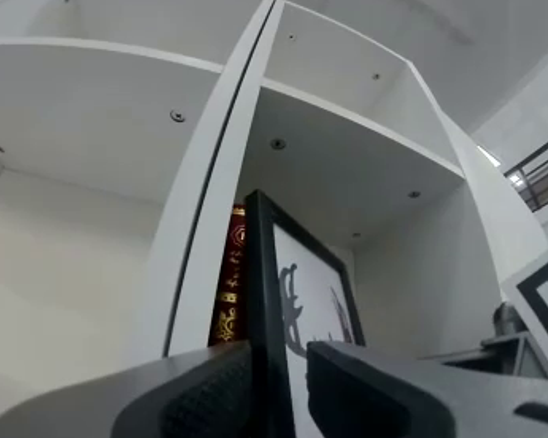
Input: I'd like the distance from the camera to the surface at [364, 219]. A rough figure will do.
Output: 35 centimetres
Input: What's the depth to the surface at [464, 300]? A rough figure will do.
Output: 21 centimetres
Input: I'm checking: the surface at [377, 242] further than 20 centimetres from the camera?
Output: yep
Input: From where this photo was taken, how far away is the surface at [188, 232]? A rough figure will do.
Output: 11 centimetres
